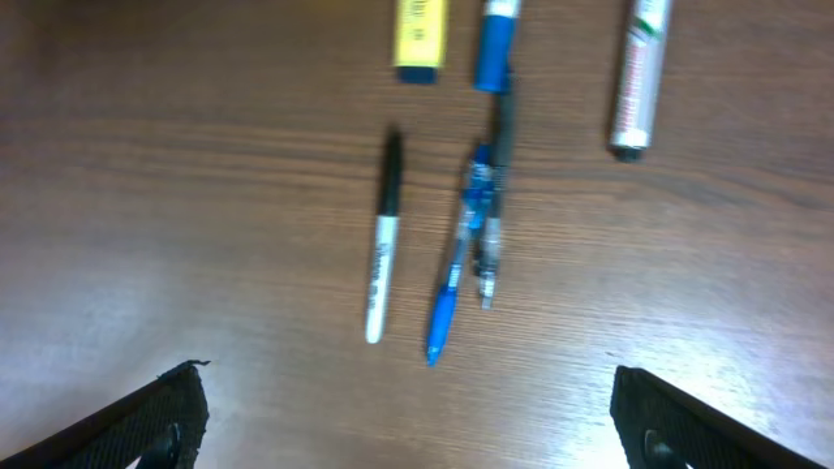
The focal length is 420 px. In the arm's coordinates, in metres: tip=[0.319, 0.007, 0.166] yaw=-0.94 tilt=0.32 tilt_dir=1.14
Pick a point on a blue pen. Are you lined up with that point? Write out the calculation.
Blue pen: at (476, 196)
Spot straight below the gripper: (458, 248)
Offset right in the image ≈ 0.011 m
Offset up in the image ≈ 0.033 m
Image right, in the arm's axes = (cos(yaw), sin(yaw)) = (cos(-0.94), sin(-0.94)) = (0.590, -0.808)
Image up, in the arm's axes = (-sin(yaw), cos(yaw)) = (0.808, 0.590)
Move = offset right * image right + offset up * image up = 0.011 * (0.590, -0.808) + 0.033 * (0.808, 0.590) = (0.033, 0.011) m
Goal = tip + move = (0.319, 0.007) + (0.033, 0.011) = (0.352, 0.018) m
Length of the move = sqrt(0.033^2 + 0.011^2) = 0.035 m
Lined up (within 0.02 m)? 0.035 >= 0.02, so no
